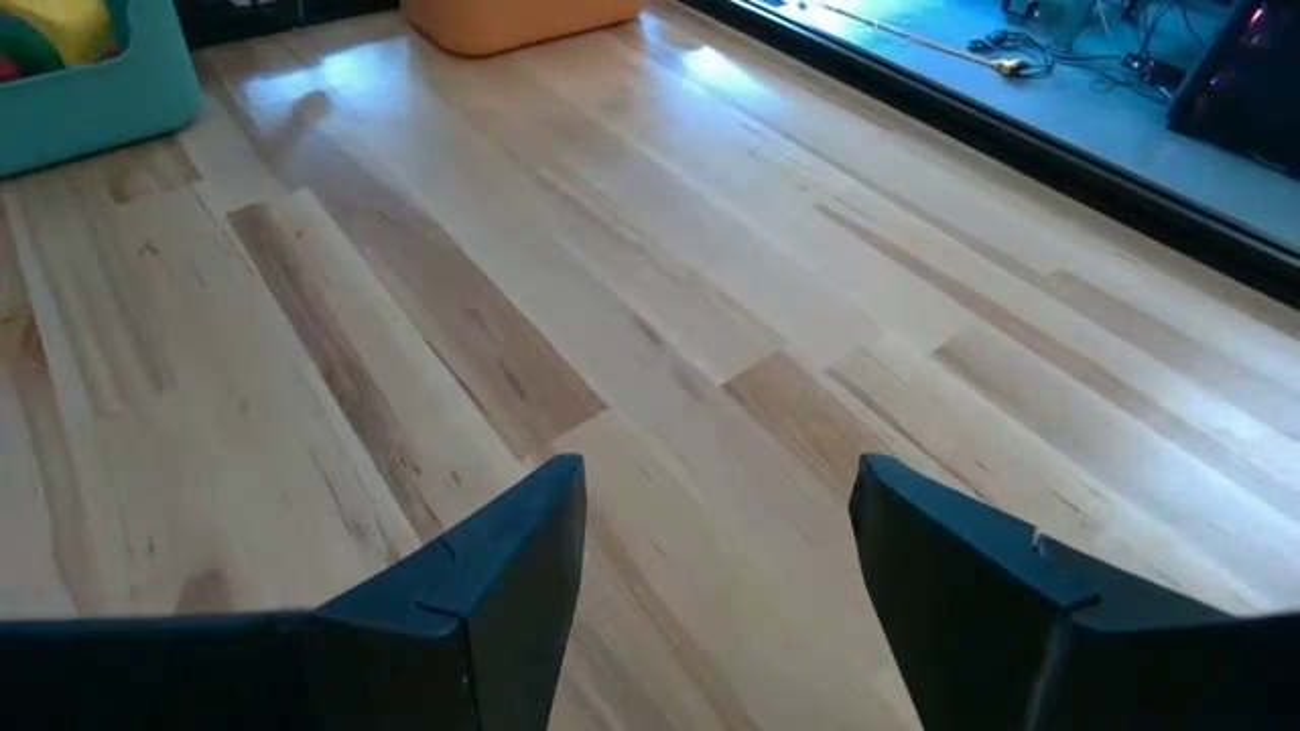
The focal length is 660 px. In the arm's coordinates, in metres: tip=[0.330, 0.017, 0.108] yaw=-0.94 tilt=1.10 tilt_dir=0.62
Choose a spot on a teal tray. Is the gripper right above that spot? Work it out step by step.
Teal tray: at (78, 110)
Spot straight below the gripper: (691, 701)
Error right in the picture ≈ -0.327 m
Error up in the picture ≈ 0.282 m
Picture right, in the arm's axes = (cos(yaw), sin(yaw)) = (cos(-0.94), sin(-0.94)) = (0.590, -0.808)
Picture up, in the arm's axes = (-sin(yaw), cos(yaw)) = (0.808, 0.590)
Move = error right × picture right + error up × picture up = -0.327 × (0.590, -0.808) + 0.282 × (0.808, 0.590) = (0.035, 0.431) m
New position = tip + move = (0.330, 0.017) + (0.035, 0.431) = (0.365, 0.448) m
Distance to move = √(0.035² + 0.431²) = 0.432 m
Lined up (within 0.02 m)? 0.432 ≥ 0.02, so no
